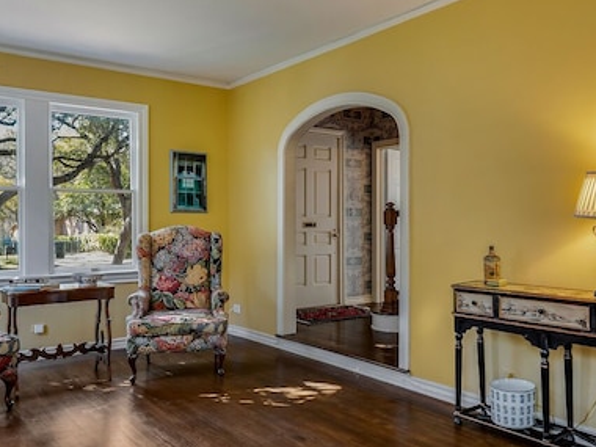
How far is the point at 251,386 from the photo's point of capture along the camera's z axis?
427cm

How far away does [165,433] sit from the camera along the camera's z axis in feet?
11.0

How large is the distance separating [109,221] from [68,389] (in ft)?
6.28

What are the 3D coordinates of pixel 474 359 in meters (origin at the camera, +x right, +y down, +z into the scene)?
(1.19, 0.92, 3.65)

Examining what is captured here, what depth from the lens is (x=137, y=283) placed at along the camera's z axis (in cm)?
571

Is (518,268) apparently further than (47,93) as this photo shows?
No

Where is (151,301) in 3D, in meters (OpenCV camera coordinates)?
(-1.26, 0.68, 4.91)

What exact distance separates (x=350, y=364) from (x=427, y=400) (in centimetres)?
95

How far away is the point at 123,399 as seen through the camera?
405 cm

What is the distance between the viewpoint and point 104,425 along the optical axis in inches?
139

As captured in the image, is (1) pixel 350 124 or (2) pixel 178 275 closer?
(2) pixel 178 275

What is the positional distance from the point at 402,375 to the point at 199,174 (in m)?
3.24

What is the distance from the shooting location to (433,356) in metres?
3.93

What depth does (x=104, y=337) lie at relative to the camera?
547 cm

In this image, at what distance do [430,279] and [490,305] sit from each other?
843 mm

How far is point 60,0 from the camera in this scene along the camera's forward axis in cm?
400

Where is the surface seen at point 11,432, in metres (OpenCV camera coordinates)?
(-1.71, 1.25, 3.46)

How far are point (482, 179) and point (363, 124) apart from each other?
3.94m

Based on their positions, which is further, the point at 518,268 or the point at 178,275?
the point at 178,275

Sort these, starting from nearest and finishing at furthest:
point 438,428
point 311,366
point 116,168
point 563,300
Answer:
1. point 563,300
2. point 438,428
3. point 311,366
4. point 116,168

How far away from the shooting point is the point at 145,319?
455cm

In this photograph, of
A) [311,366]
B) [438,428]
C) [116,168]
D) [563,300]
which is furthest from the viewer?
[116,168]

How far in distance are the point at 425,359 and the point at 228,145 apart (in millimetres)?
3518
